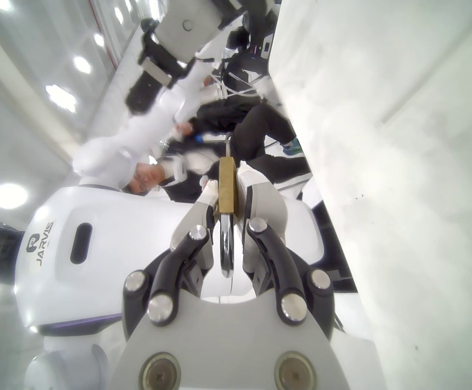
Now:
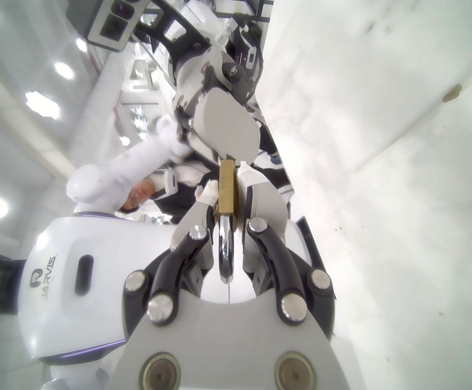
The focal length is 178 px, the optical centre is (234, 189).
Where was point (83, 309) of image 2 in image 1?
[78, 278]
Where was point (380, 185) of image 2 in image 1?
[413, 130]
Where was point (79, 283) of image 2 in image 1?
[76, 251]
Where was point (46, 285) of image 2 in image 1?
[42, 250]
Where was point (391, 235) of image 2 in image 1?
[427, 190]
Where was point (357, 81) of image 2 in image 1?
[381, 16]
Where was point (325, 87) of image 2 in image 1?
[344, 34]
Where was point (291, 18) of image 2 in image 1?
out of view
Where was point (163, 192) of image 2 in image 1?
[173, 179]
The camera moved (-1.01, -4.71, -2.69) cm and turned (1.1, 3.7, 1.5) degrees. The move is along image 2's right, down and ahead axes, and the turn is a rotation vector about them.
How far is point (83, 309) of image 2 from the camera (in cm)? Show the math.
Match in image 1: (78, 278)
Lens distortion: too large to triangulate
Depth by eye: about 27.6 cm
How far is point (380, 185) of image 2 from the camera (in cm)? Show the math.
Match in image 1: (413, 130)
Lens distortion: too large to triangulate
Depth by eye: about 17.8 cm
